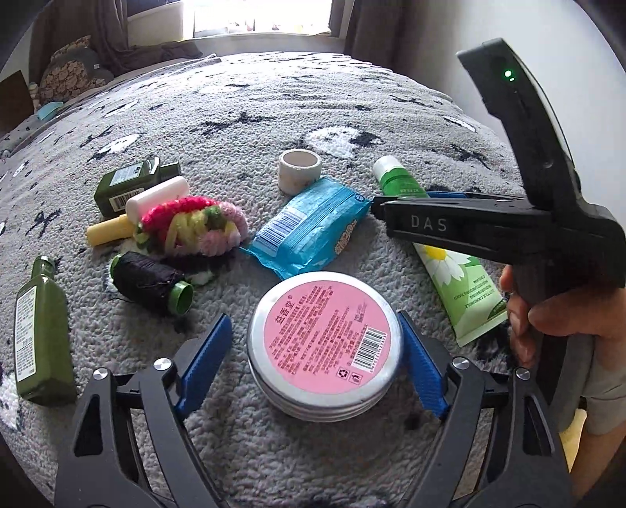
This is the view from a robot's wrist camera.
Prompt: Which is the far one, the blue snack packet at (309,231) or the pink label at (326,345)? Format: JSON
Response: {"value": "blue snack packet"}

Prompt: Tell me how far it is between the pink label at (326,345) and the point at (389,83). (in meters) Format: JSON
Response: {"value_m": 0.654}

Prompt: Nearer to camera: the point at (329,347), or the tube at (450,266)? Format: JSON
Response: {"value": "point at (329,347)"}

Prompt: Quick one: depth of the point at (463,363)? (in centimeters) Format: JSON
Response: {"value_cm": 6.7}

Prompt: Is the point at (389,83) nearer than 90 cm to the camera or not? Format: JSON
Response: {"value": true}

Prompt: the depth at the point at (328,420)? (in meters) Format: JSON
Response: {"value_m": 0.078}

